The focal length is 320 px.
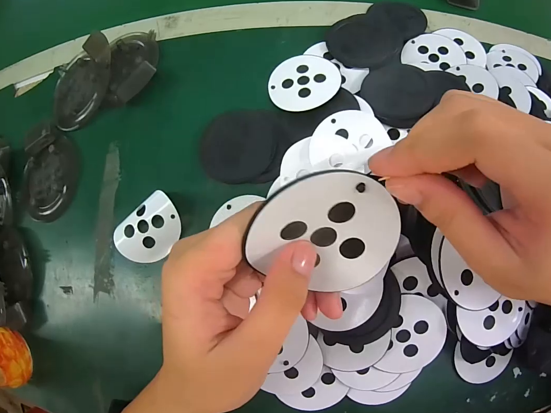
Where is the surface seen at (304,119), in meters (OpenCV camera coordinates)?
(0.022, -0.071, 0.255)

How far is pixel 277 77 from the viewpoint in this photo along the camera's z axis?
0.873ft

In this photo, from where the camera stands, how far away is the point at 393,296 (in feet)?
0.633

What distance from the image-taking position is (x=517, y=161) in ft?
0.238

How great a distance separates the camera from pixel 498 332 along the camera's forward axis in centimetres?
17.6

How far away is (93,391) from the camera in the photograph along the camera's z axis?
9.13 inches

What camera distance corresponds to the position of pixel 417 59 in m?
0.255

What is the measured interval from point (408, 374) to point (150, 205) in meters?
0.238

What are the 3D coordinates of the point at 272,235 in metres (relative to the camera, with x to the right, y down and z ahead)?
(-0.001, 0.011, 0.120)

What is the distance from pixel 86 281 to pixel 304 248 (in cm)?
22.9

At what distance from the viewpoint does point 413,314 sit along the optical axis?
7.74 inches

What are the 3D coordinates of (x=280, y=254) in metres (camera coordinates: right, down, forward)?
(0.002, 0.019, 0.123)

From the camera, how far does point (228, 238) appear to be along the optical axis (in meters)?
0.116

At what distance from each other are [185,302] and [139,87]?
229 mm

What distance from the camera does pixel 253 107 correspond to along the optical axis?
0.265 meters

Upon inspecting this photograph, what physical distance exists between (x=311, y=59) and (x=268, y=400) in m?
0.289
